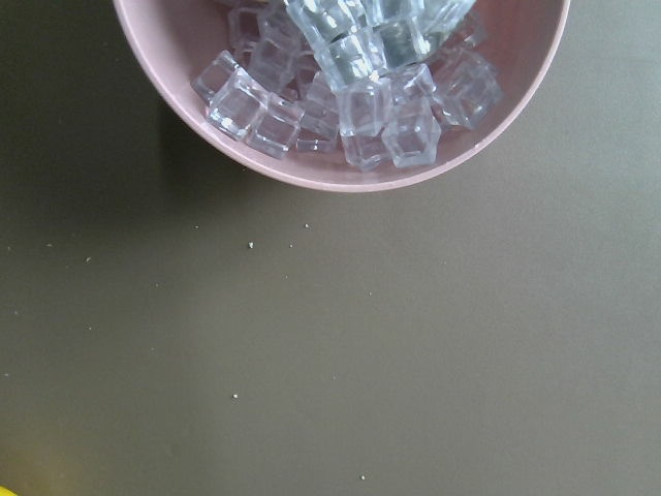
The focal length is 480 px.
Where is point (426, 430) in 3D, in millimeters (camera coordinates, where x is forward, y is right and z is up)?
(336, 66, -130)

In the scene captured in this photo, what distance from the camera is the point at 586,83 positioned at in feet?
1.065

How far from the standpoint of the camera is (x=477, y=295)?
0.330 m

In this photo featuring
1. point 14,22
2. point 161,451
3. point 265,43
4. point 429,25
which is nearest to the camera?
point 429,25

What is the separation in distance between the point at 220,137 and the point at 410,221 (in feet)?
0.499

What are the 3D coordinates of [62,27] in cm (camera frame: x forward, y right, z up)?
(28.0, -15.9, 12.9)

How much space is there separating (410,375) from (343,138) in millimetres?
173

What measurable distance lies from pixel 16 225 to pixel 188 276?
10.6cm

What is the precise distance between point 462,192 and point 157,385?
0.237 metres

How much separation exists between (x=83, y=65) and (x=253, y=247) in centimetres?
14.8

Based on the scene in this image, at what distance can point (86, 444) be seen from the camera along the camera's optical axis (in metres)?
0.307

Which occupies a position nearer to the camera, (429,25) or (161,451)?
(429,25)

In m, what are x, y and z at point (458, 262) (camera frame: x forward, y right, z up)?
(0.326, 0.086, -0.011)

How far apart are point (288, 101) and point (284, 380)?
180 mm

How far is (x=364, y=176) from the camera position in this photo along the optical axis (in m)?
0.239

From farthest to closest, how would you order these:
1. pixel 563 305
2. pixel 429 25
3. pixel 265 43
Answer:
pixel 563 305 → pixel 265 43 → pixel 429 25

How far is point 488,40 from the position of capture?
0.263m

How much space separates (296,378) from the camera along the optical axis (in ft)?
1.051

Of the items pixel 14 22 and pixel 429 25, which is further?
pixel 14 22

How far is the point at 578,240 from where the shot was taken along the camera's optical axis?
33.6 cm

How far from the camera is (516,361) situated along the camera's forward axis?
0.339 meters

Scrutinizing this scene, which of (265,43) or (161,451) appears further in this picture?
(161,451)

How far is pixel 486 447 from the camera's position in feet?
1.127
